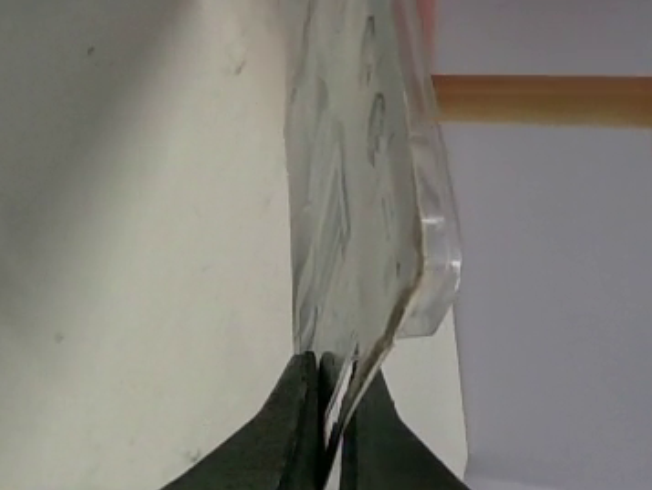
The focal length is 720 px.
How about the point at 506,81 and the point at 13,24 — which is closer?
the point at 13,24

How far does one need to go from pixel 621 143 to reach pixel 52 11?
51.4 centimetres

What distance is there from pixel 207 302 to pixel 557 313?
0.56m

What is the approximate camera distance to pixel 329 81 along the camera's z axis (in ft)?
0.48

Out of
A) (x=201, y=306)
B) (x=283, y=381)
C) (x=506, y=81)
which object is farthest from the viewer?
(x=506, y=81)

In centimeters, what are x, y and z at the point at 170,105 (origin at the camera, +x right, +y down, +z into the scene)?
(-5.7, -5.1, 27.2)

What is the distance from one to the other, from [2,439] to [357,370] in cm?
14.3

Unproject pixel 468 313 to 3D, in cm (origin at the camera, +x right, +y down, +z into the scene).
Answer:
(16.6, 8.0, 82.3)

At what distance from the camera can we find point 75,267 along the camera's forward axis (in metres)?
0.23

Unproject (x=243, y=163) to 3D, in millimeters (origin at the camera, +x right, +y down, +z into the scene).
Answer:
(-36, -36, 329)

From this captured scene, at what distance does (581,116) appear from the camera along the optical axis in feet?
1.40

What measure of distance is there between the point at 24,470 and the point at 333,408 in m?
0.14

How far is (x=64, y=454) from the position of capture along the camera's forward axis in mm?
231

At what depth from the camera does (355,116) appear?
0.12 meters

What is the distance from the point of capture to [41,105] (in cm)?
21.2

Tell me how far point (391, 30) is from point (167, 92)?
177 mm

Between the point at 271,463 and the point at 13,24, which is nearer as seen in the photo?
the point at 271,463

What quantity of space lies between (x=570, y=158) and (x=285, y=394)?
572 millimetres

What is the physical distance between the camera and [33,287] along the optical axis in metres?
0.21

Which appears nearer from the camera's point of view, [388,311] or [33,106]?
[388,311]

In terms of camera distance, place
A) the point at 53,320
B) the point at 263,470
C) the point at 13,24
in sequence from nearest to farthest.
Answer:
1. the point at 263,470
2. the point at 13,24
3. the point at 53,320

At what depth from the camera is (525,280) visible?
75.6cm

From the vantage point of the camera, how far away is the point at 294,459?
3.54 inches
